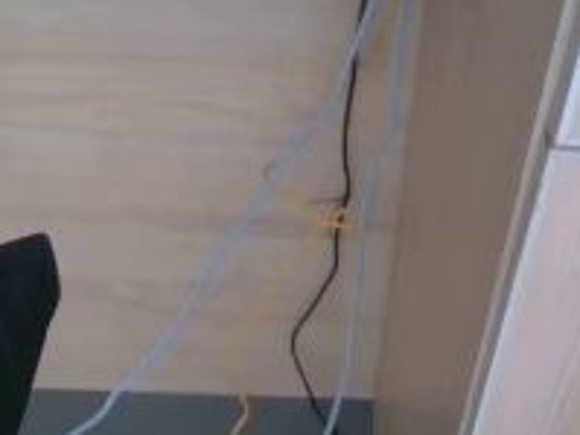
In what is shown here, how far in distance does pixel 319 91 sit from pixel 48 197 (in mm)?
329

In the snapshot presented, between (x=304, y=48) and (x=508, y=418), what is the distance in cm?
51.9

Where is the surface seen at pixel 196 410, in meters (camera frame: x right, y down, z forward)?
(-0.118, 0.254, 1.276)

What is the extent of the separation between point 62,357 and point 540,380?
0.89 meters

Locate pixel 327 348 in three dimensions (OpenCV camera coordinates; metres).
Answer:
(0.051, 0.170, 1.234)

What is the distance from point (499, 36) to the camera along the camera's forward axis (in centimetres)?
50.5

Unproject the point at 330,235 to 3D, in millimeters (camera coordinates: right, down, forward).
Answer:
(49, 24, 1104)

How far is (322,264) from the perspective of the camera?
44.75 inches

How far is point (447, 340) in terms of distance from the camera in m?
0.62

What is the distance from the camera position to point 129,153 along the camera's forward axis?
1056 mm

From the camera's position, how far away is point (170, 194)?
1.08 m

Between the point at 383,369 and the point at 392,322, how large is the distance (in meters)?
0.13

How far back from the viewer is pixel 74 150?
1.06 m

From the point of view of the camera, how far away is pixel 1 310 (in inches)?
4.58

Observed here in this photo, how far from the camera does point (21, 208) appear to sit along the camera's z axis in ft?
3.67

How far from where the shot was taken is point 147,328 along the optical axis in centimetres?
122.8
